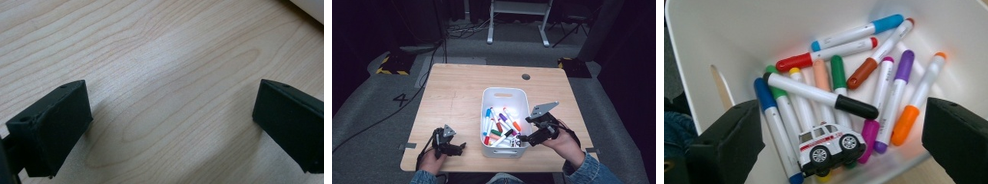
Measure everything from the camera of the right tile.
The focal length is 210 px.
Input: At what distance from the camera does the toy car at x=828, y=145 appear? [centimetres] Digits only.
Output: 18.8
Input: Distance to the spot at x=977, y=71 exceeds distance to the spot at x=952, y=152 by how much? [centimetres] Digits only.
Output: 15.2
Input: please estimate depth for the spot at x=982, y=33
[centimetres] Digits only.
Output: 21.5
Input: What's the camera's distance to the spot at x=868, y=93? [centimetres] Digits only.
Output: 25.7
Input: Compute the depth of the spot at x=951, y=76 in camera coordinates. [centimetres] Digits only.
Output: 25.3
